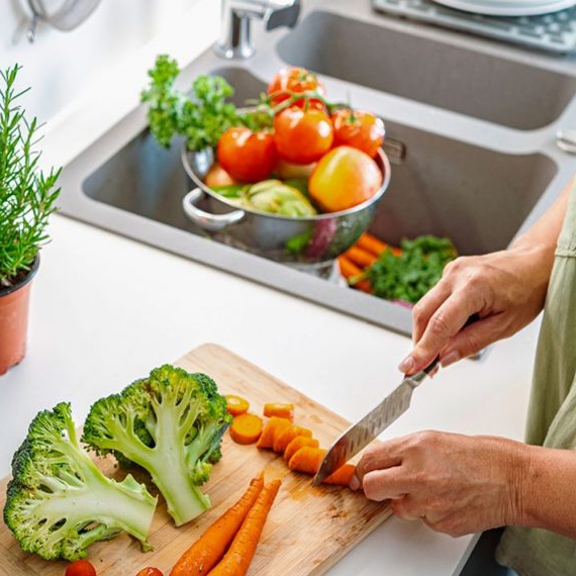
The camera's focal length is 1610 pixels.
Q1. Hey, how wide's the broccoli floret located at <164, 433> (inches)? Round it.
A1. 5 in.

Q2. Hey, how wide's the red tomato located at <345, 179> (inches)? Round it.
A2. 3 in.

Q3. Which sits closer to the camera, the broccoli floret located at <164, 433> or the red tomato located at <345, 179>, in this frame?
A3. The broccoli floret.

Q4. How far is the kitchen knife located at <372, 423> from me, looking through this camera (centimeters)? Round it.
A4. 137 cm.

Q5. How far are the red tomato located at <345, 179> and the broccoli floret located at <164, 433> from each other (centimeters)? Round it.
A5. 45 cm.

